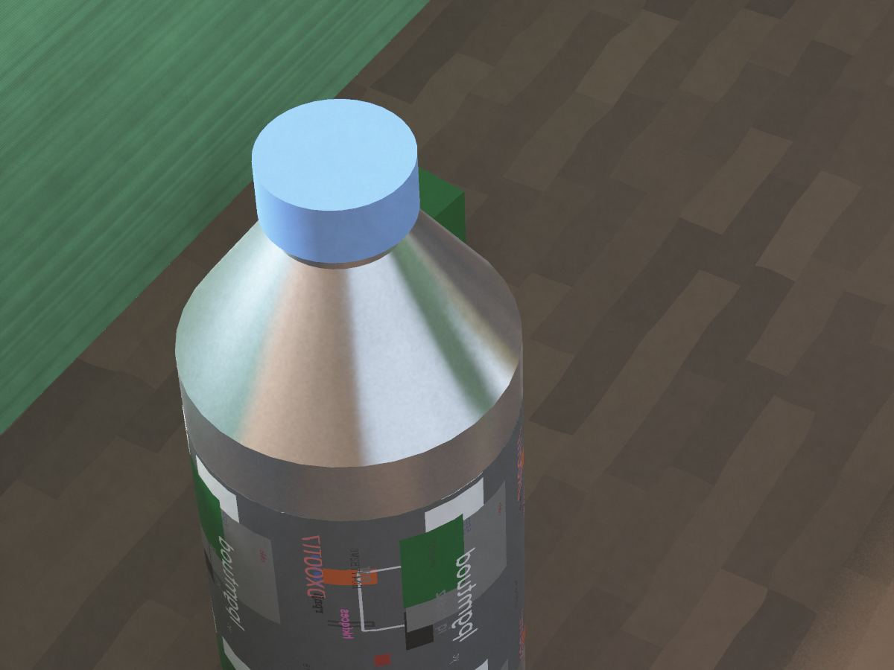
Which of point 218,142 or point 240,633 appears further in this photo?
point 218,142

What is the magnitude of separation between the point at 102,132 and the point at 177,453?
0.08 m

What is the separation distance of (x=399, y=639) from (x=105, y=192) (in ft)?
0.55

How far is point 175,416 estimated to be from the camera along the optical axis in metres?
0.64

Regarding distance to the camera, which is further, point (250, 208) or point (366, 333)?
point (250, 208)

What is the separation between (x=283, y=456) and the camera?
0.48 meters

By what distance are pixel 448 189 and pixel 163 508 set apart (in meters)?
0.11

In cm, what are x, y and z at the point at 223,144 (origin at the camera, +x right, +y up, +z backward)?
(-5.8, 4.9, -67.7)

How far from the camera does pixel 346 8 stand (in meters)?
0.71

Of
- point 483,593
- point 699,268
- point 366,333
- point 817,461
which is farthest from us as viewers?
point 699,268

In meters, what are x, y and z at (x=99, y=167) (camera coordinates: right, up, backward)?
(-0.084, 0.040, -0.630)

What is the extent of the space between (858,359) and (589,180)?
9.3 centimetres

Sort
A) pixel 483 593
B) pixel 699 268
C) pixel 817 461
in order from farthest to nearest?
pixel 699 268 → pixel 817 461 → pixel 483 593

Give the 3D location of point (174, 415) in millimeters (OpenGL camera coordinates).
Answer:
(-67, -20, -640)

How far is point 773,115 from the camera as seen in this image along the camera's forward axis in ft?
2.33

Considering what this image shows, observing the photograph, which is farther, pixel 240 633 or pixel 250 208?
pixel 250 208

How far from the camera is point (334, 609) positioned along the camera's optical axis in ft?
1.69

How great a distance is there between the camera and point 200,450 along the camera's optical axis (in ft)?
1.66

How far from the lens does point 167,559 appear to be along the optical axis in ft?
2.00

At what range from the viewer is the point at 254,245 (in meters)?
0.49

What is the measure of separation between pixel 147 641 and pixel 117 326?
0.331 ft

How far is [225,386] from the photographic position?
0.49 m

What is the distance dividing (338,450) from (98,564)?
144 mm
